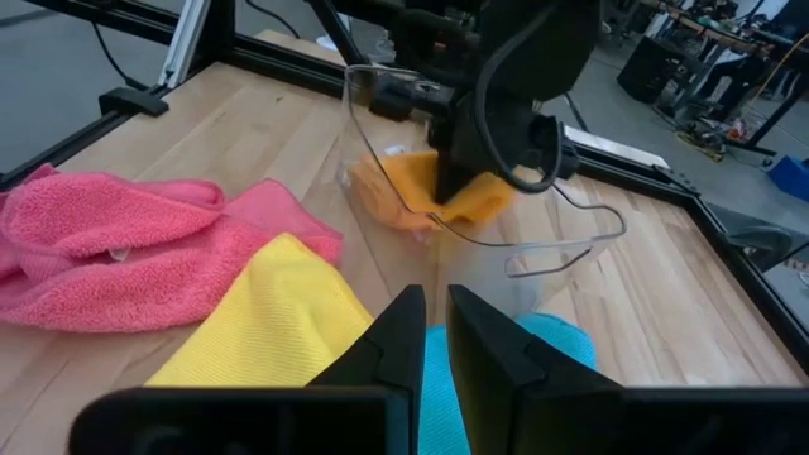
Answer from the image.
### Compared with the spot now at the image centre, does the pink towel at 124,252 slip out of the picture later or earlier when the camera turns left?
later

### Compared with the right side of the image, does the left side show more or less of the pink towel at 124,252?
more

